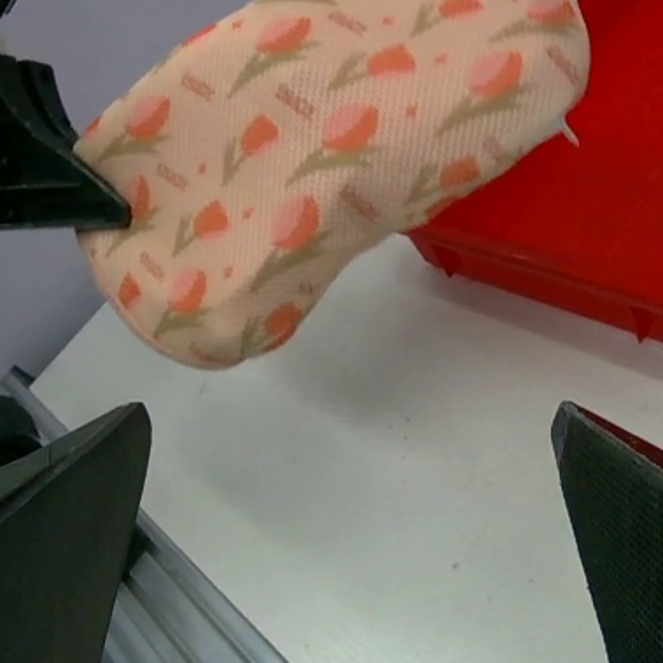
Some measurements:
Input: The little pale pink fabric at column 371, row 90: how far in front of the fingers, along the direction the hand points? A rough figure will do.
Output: 21 cm
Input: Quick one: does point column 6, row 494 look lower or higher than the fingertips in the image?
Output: lower
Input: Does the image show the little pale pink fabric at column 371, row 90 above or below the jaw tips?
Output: above
